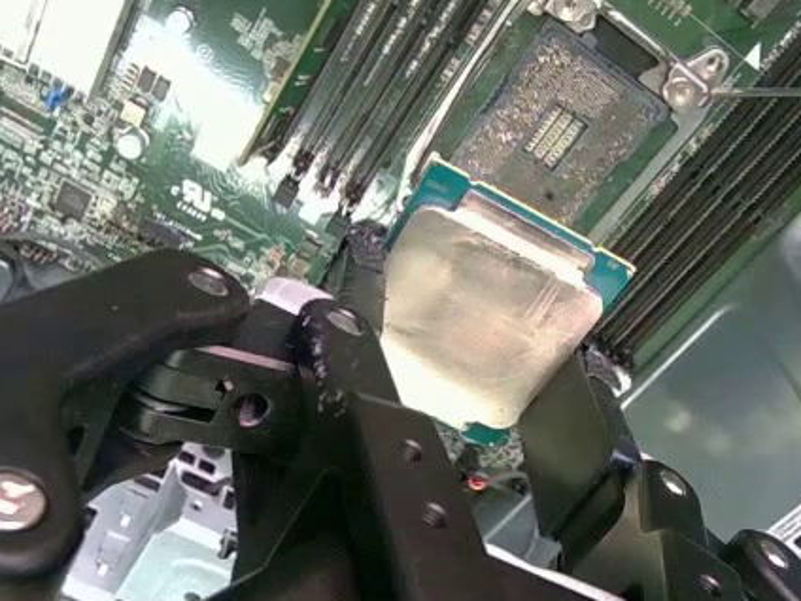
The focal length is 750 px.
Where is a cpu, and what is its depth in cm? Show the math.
Pixel: (488, 303)
Endpoints: (386, 260), (565, 358)
Size in the image = √((565 - 386)² + (358 - 260)²) = 204 px
Real size ≈ 4.1 cm
Depth = focal length × real size / size in the image = 750 × 4.1 / 204 = 15.1 cm
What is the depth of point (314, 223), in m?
0.274
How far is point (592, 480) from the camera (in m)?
0.126
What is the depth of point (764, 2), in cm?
22.6
